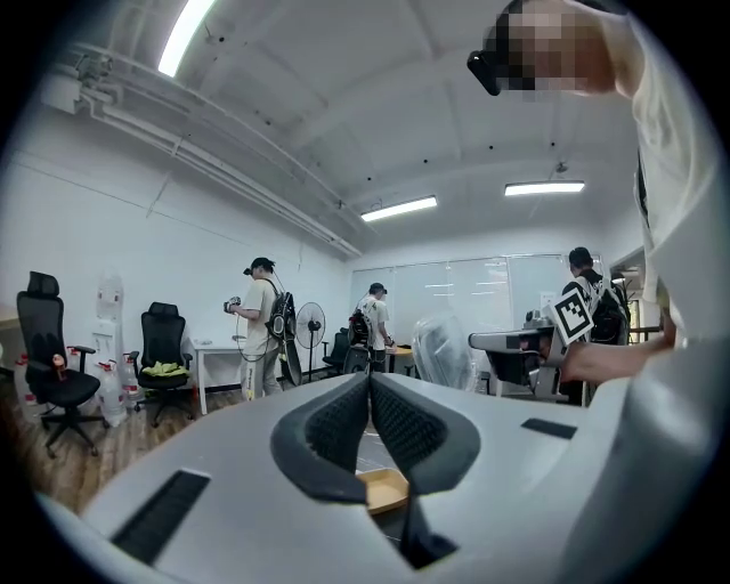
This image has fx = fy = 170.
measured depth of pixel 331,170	8.9 ft.
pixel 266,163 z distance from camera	7.0 ft.
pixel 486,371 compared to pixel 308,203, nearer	Pixel 486,371.
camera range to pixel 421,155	7.6 ft.
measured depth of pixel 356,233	13.8 ft.
